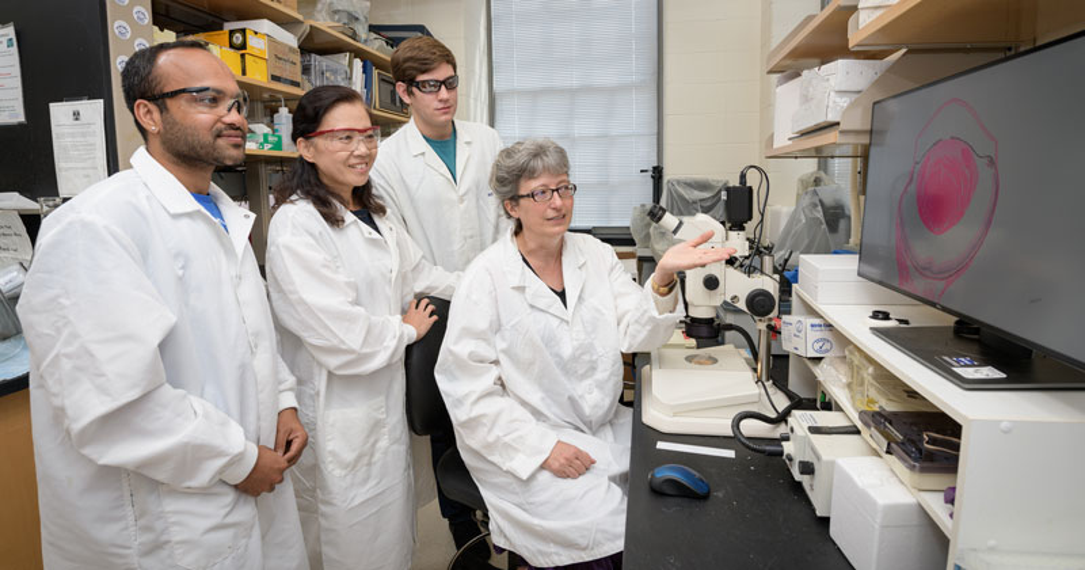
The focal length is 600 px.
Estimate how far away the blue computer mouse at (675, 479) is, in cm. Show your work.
Endpoints: (648, 480), (709, 485)
Real size ≈ 11.0 cm
Size in pixels = √((709 − 648)² + (485 − 480)²) = 61 px
Depth = focal length × real size ÷ size in pixels = 600 × 11.0 ÷ 61 = 108.2 cm
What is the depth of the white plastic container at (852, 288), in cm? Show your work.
Endpoints: (809, 298), (915, 300)
Real size ≈ 22.8 cm
Size in pixels = √((915 − 809)² + (300 − 298)²) = 106 px
Depth = focal length × real size ÷ size in pixels = 600 × 22.8 ÷ 106 = 129.1 cm
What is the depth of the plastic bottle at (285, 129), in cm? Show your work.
Endpoints: (281, 99), (288, 152)
Real size ≈ 24.0 cm
Size in pixels = √((288 − 281)² + (152 − 99)²) = 53 px
Depth = focal length × real size ÷ size in pixels = 600 × 24.0 ÷ 53 = 271.7 cm
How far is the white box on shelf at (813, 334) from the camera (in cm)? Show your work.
Endpoints: (780, 337), (843, 339)
Real size ≈ 14.3 cm
Size in pixels = √((843 − 780)² + (339 − 337)²) = 63 px
Depth = focal length × real size ÷ size in pixels = 600 × 14.3 ÷ 63 = 136.2 cm
